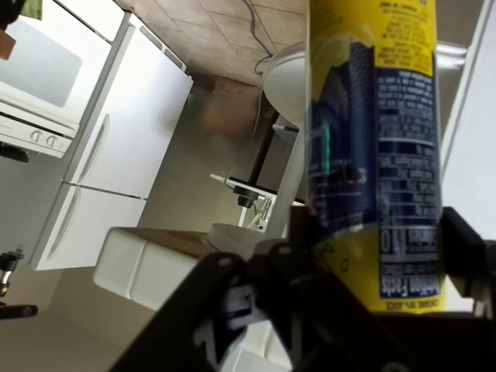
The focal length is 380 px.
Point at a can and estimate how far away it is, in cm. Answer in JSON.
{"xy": [372, 97], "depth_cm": 13.9}
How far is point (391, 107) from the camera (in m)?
0.14
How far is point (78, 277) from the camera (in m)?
3.18
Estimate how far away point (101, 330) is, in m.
3.08
